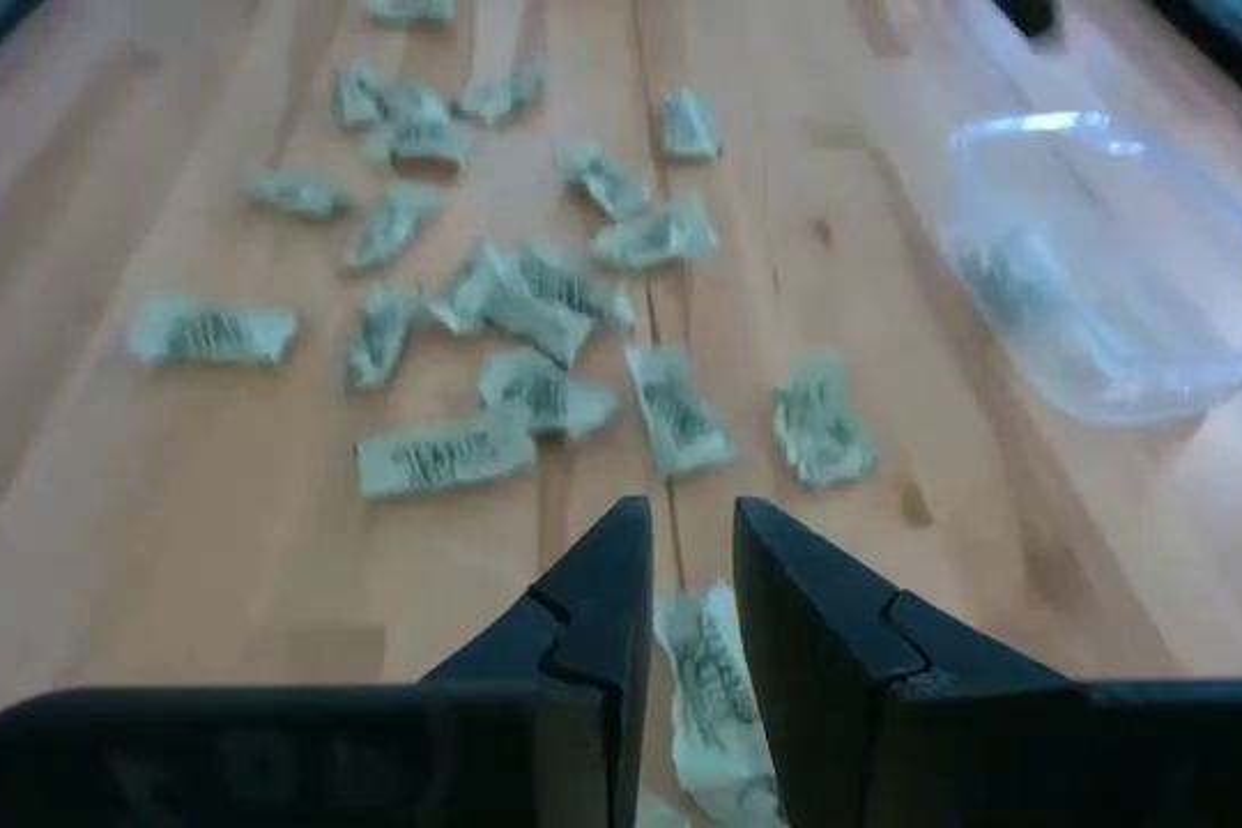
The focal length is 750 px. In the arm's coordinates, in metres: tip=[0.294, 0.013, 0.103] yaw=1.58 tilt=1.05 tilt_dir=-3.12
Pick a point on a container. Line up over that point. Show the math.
Container: at (1151, 302)
Spot straight below the gripper: (687, 761)
Offset right in the image ≈ 0.206 m
Offset up in the image ≈ 0.181 m
Image right, in the arm's axes = (cos(yaw), sin(yaw)) = (cos(1.58), sin(1.58)) = (-0.009, 1.000)
Image up, in the arm's axes = (-sin(yaw), cos(yaw)) = (-1.000, -0.009)
Move = offset right × image right + offset up × image up = 0.206 × (-0.009, 1.000) + 0.181 × (-1.000, -0.009) = (-0.183, 0.204) m
Goal = tip + move = (0.294, 0.013) + (-0.183, 0.204) = (0.111, 0.217) m
Distance to move = √((-0.183)² + 0.204²) = 0.274 m
Lined up before moving (within 0.02 m)? 0.274 ≥ 0.02, so no
